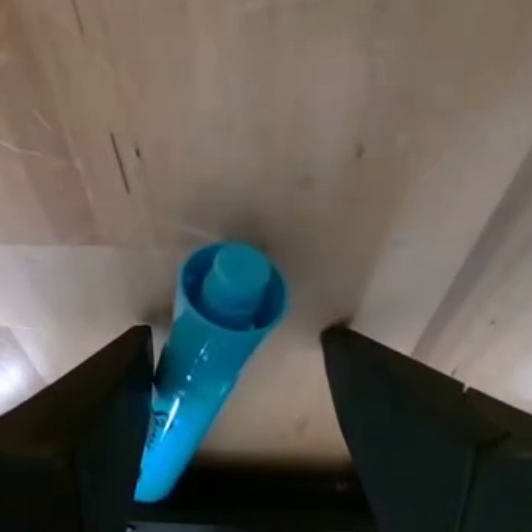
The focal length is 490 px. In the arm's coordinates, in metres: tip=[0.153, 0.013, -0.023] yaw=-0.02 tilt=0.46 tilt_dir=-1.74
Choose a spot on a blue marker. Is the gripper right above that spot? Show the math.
Blue marker: at (205, 366)
Going straight down, the gripper lands at: (246, 349)
Gap right in the image ≈ -0.008 m
Gap up in the image ≈ 0.017 m, ignoring height (the point only appears below the landing spot because of the viewpoint)
Image right, in the arm's axes = (cos(yaw), sin(yaw)) = (cos(-0.02), sin(-0.02)) = (1.000, -0.020)
Image up, in the arm's axes = (-sin(yaw), cos(yaw)) = (0.020, 1.000)
Move = gap right × image right + gap up × image up = -0.008 × (1.000, -0.020) + 0.017 × (0.020, 1.000) = (-0.008, 0.017) m
Goal = tip + move = (0.153, 0.013) + (-0.008, 0.017) = (0.145, 0.030) m
Distance to move = √((-0.008)² + 0.017²) = 0.019 m
Lined up (within 0.02 m)? 0.019 < 0.02, so yes
